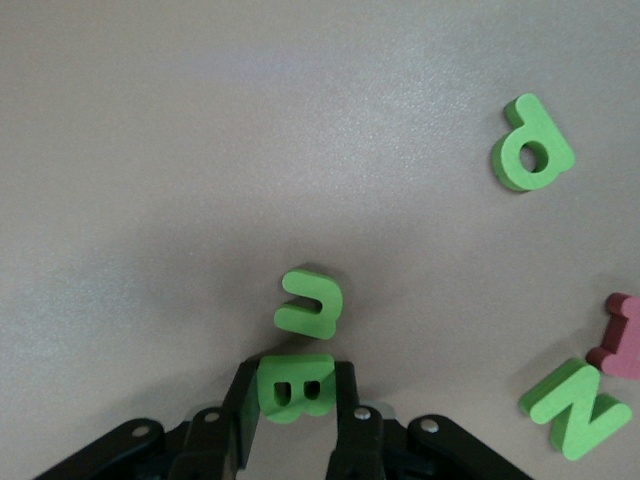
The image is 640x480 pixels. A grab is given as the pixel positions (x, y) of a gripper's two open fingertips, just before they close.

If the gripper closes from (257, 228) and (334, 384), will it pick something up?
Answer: Yes

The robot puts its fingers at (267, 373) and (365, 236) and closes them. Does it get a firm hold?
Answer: Yes

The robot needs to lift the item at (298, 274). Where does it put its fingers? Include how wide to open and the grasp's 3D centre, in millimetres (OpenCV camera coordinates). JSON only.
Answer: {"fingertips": [[253, 288], [367, 316]], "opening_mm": 46, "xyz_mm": [-4, 24, 151]}

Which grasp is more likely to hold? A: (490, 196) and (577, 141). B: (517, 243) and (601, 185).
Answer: A

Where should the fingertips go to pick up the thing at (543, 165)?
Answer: [[470, 189], [570, 106]]

